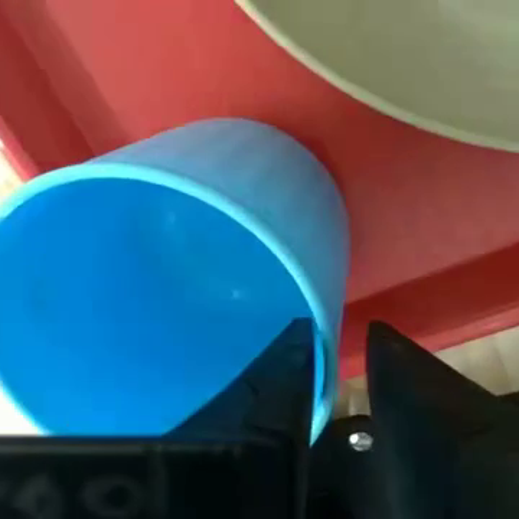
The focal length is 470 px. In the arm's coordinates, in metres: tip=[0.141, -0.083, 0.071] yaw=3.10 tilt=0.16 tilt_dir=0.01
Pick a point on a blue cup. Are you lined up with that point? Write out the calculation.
Blue cup: at (163, 274)
Going straight down, the gripper lands at: (362, 242)
Gap right in the picture ≈ -0.067 m
Gap up in the picture ≈ -0.004 m
Picture right, in the arm's axes = (cos(yaw), sin(yaw)) = (cos(3.10), sin(3.10)) = (-0.999, 0.042)
Picture up, in the arm's axes = (-sin(yaw), cos(yaw)) = (-0.042, -0.999)
Move = gap right × picture right + gap up × picture up = -0.067 × (-0.999, 0.042) + (-0.004) × (-0.042, -0.999) = (0.067, 0.001) m
New position = tip + move = (0.141, -0.083) + (0.067, 0.001) = (0.208, -0.082) m
Distance to move = √(0.067² + 0.001²) = 0.067 m
Lined up (within 0.02 m)? 0.067 ≥ 0.02, so no
